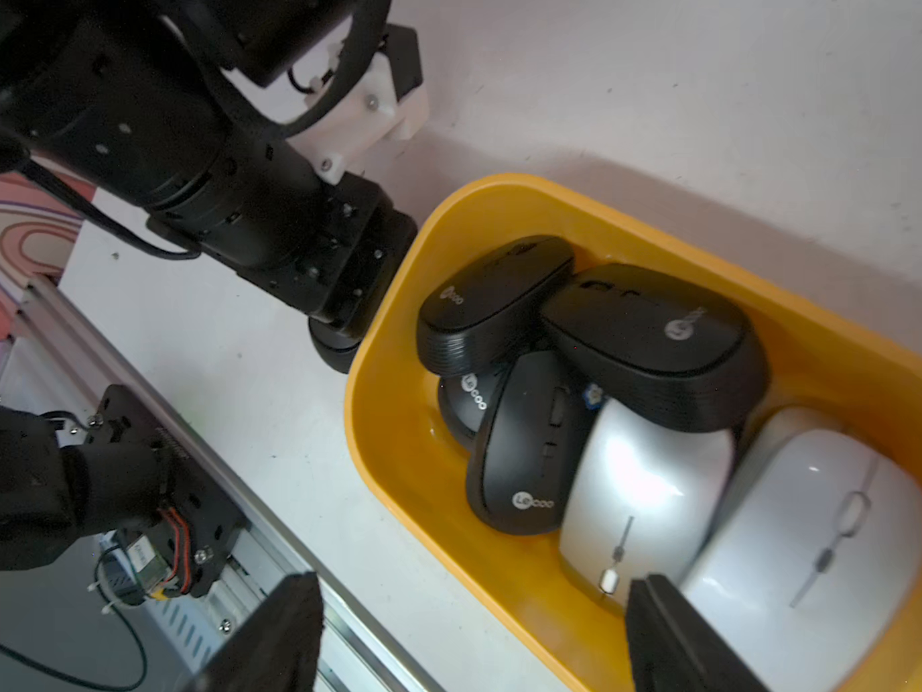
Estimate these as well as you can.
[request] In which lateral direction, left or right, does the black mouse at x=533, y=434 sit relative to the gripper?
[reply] right
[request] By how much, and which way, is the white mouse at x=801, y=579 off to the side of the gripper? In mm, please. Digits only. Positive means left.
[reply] -118
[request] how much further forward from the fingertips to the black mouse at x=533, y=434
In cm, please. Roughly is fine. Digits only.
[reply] 11
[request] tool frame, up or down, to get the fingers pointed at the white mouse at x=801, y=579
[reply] down
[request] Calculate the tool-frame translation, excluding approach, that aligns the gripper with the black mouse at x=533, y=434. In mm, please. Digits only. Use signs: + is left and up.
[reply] [-21, -44]
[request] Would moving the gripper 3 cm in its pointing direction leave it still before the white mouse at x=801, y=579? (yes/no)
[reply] yes
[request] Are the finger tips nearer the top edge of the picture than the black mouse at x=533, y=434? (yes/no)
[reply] no
